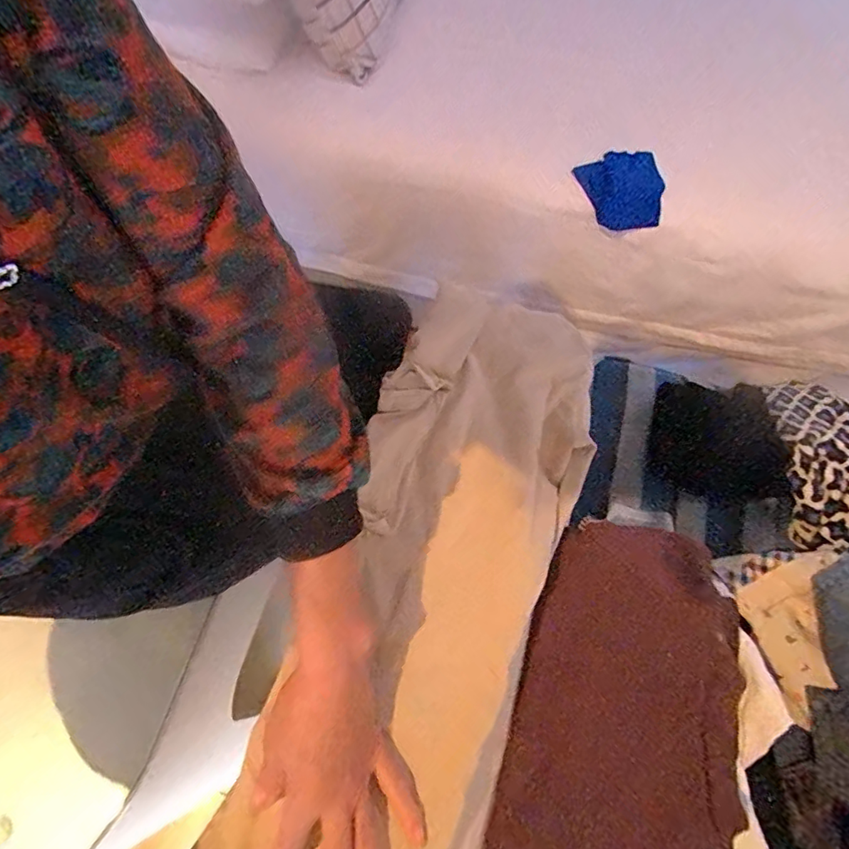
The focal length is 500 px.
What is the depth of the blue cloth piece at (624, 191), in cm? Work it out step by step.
Edges: (576, 181), (664, 181)
True span: about 14.8 cm
Span in pixels = 664 - 576 = 88 px
Distance = focal length * true span / span in pixels = 500 * 14.8 / 88 = 84.1 cm
